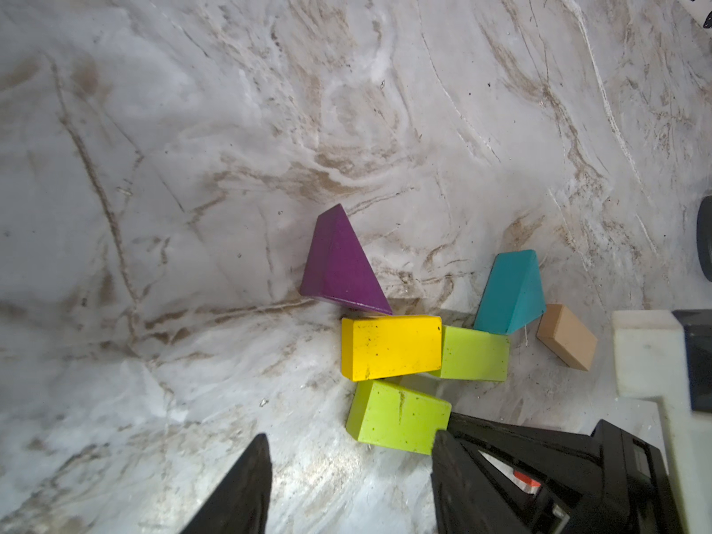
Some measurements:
distance from fingertips to the green brick @ <398, 418> = 7.7 centimeters
side offset the yellow brick @ <386, 345> = 1.9 centimeters to the right
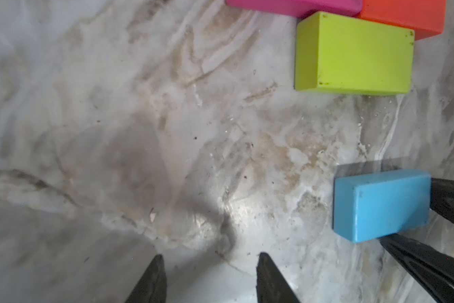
distance from fingertips to the green block @ <353, 55> = 10.6 centimeters
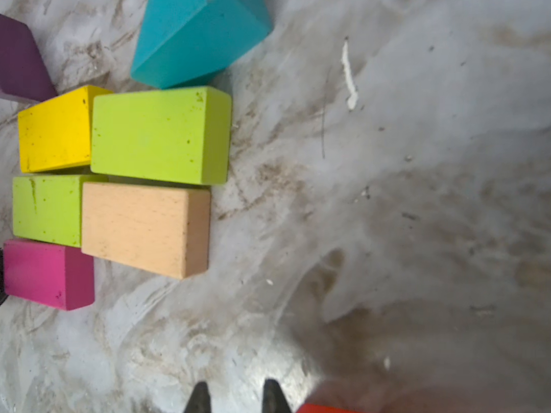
distance from fingertips to the green brick @ <160, 137> = 8.2 centimeters
